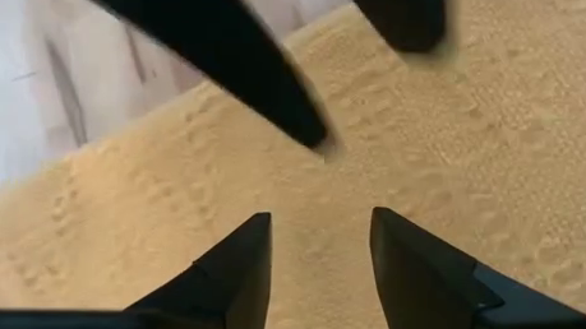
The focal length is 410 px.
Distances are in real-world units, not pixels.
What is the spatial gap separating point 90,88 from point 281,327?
130 mm

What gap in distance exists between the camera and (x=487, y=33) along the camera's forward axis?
127 millimetres

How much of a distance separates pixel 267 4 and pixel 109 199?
101 mm

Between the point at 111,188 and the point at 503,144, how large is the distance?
147 mm

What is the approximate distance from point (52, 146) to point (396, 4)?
17.2 centimetres

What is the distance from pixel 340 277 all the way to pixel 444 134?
57 mm

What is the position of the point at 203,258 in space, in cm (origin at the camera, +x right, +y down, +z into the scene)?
(-1.6, 1.7, 7.4)

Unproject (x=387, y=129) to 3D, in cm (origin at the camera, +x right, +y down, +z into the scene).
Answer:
(3.1, -1.2, 13.5)

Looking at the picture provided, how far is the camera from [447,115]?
5.11 inches

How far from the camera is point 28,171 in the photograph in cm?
19.0

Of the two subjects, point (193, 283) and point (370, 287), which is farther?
point (370, 287)

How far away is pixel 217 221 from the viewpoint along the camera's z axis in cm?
15.3

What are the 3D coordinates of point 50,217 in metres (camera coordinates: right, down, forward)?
(-0.106, 0.023, 0.178)

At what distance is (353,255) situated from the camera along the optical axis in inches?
5.37

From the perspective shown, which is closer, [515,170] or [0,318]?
[0,318]

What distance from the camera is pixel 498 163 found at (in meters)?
0.124

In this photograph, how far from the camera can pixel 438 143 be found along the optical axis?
0.130 m

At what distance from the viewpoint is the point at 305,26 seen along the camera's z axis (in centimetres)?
14.7

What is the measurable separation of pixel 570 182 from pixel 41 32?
0.223m

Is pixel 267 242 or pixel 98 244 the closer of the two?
pixel 267 242

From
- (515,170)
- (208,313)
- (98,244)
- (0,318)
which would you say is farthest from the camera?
(98,244)

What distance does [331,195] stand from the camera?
140mm

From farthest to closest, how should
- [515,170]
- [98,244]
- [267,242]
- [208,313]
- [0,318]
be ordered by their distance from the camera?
[98,244]
[515,170]
[267,242]
[208,313]
[0,318]
